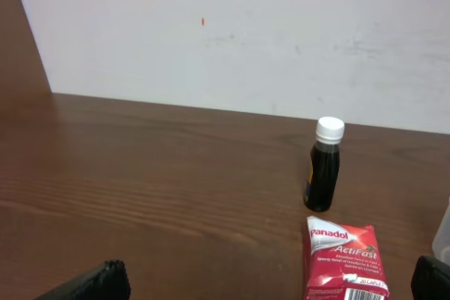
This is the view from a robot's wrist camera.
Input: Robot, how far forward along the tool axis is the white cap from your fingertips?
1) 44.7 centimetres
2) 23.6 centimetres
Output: 2
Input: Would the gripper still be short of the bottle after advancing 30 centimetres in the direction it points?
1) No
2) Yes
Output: 1
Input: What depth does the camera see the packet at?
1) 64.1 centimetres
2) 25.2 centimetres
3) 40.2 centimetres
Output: 2
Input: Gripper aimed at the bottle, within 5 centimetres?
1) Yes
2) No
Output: 2
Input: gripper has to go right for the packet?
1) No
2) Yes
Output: 2
